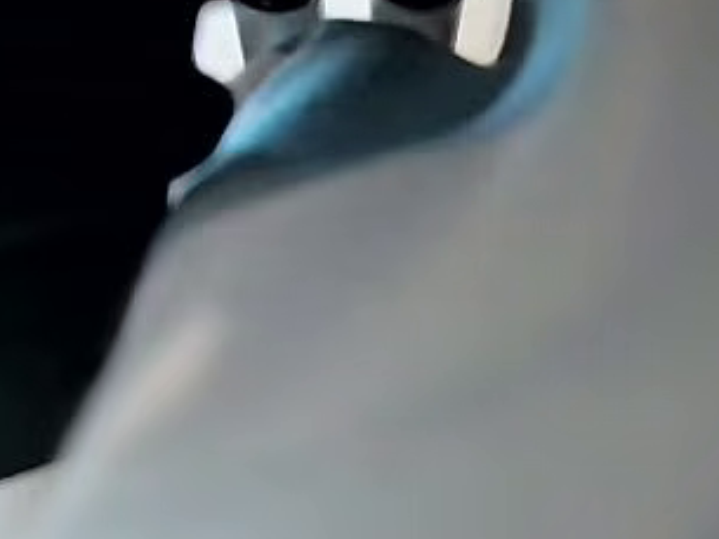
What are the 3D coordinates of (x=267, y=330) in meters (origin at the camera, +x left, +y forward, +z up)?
(0.011, 0.082, -0.007)

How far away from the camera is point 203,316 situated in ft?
0.275

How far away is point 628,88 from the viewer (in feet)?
0.268

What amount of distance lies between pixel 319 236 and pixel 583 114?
1.29 inches

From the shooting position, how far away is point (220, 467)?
3.02 inches

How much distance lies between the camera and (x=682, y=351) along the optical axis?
0.071 meters

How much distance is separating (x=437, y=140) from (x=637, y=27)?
2.5cm

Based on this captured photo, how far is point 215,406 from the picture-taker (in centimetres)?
8.0

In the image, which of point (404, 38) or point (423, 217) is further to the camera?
point (404, 38)

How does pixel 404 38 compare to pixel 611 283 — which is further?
pixel 404 38

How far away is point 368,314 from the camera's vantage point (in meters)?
0.080

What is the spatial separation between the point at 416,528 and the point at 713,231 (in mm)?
43

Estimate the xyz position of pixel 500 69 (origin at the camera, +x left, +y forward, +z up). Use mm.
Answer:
(-17, 90, 24)

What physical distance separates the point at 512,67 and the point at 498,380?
0.130 ft

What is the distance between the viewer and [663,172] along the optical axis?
0.078 metres

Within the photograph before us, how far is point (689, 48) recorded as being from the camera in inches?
3.18

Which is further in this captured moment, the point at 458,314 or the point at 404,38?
the point at 404,38

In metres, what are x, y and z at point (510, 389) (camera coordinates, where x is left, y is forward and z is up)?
(-0.016, 0.073, -0.013)

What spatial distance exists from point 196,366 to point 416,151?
36 mm

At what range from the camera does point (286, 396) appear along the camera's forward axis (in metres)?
0.078
